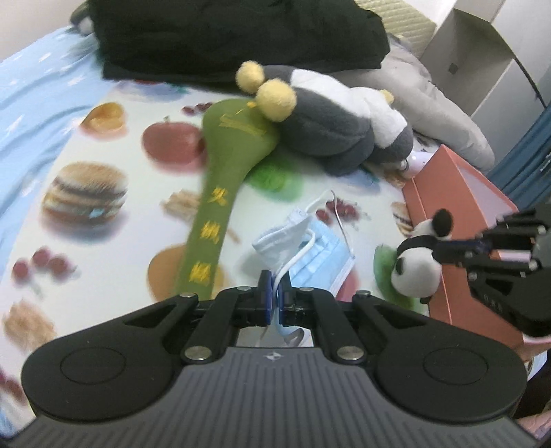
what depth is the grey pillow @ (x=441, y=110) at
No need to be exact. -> about 0.60 m
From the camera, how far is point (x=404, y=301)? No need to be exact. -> about 0.28 m
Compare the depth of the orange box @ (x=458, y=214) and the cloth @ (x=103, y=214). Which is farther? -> the orange box
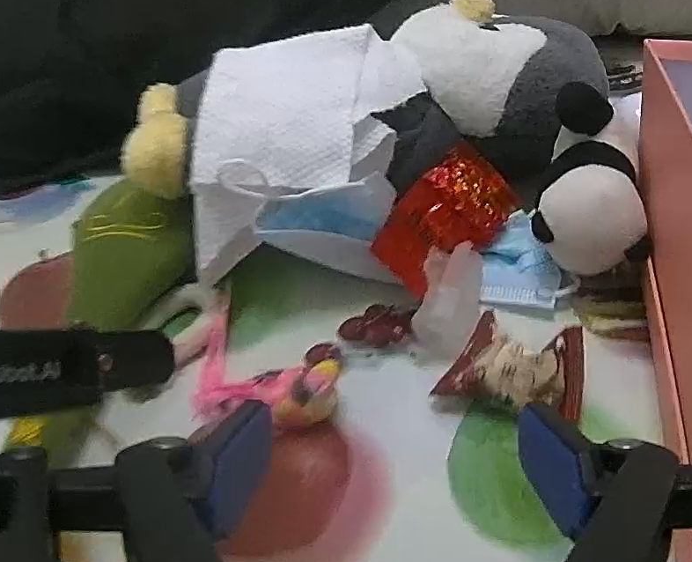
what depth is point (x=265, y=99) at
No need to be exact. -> about 0.35 m
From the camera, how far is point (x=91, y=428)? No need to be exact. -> about 0.32 m
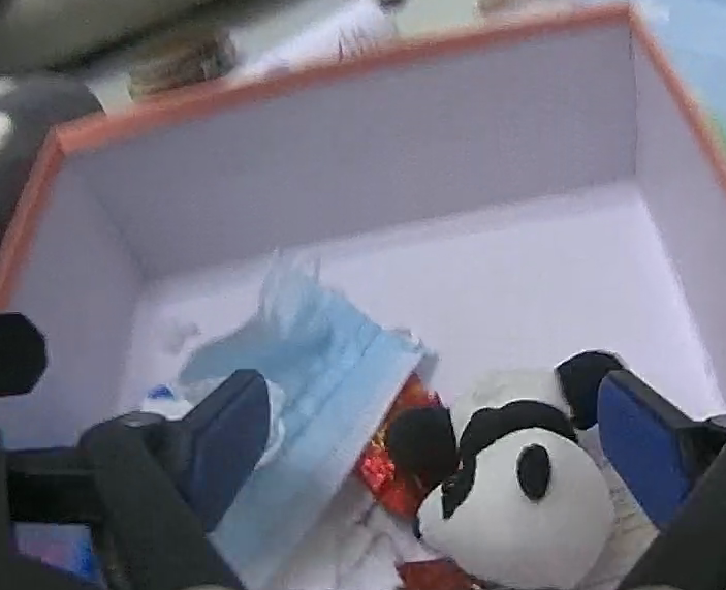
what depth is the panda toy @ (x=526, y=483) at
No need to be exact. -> about 0.22 m
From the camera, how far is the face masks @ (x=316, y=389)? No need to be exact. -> about 0.34 m
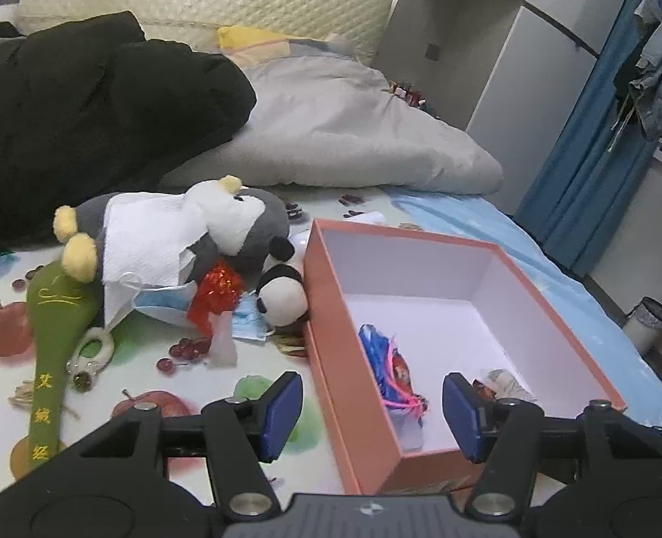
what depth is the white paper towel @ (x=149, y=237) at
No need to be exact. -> about 0.43 m
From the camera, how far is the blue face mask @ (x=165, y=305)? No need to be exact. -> about 0.43 m
